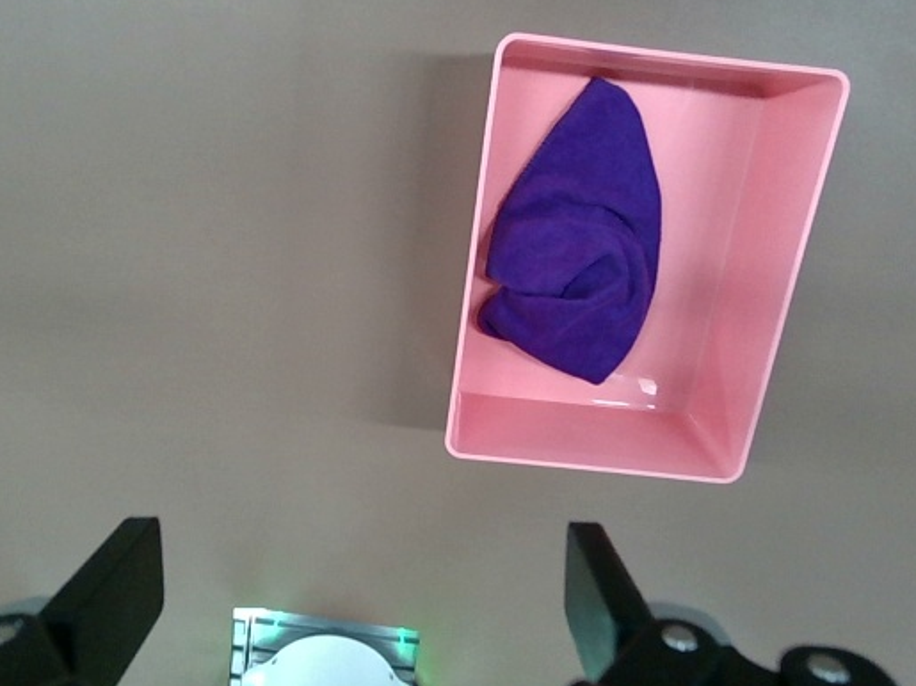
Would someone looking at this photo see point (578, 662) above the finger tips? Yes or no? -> no
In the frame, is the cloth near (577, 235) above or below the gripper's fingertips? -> above
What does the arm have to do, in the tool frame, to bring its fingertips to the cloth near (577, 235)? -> 145 mm to the right / 55 mm up / 404 mm forward
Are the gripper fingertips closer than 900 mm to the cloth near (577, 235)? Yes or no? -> yes
